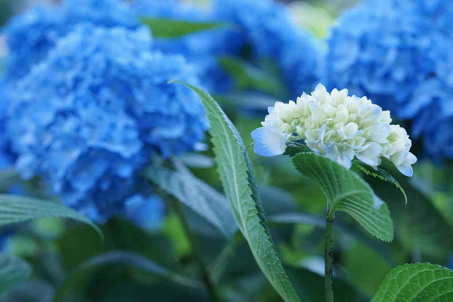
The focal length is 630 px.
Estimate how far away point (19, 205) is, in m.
0.442
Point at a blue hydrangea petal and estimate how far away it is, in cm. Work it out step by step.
Pixel: (269, 141)
Edges: (252, 137), (285, 142)
Apparent size = √((285 − 252)² + (142 − 137)²) = 33 px
Physical size ≈ 1.9 cm
Depth = focal length × physical size ÷ apparent size = 630 × 1.9 ÷ 33 = 36.3 cm
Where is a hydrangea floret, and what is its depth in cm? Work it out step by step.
Pixel: (335, 130)
Edges: (265, 119), (410, 142)
Apparent size = √((410 − 265)² + (142 − 119)²) = 147 px
Physical size ≈ 8.1 cm
Depth = focal length × physical size ÷ apparent size = 630 × 8.1 ÷ 147 = 34.7 cm
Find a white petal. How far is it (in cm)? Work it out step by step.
Pixel: (369, 153)
Edges: (359, 159), (381, 146)
Apparent size = √((381 − 359)² + (159 − 146)²) = 26 px
Physical size ≈ 1.4 cm
Depth = focal length × physical size ÷ apparent size = 630 × 1.4 ÷ 26 = 33.9 cm
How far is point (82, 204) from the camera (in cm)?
56.7
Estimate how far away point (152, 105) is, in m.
0.566
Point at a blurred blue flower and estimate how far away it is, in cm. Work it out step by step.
Pixel: (104, 117)
Edges: (23, 177), (176, 54)
Apparent size = √((176 − 23)² + (177 − 54)²) = 196 px
Physical size ≈ 17.9 cm
Depth = focal length × physical size ÷ apparent size = 630 × 17.9 ÷ 196 = 57.5 cm
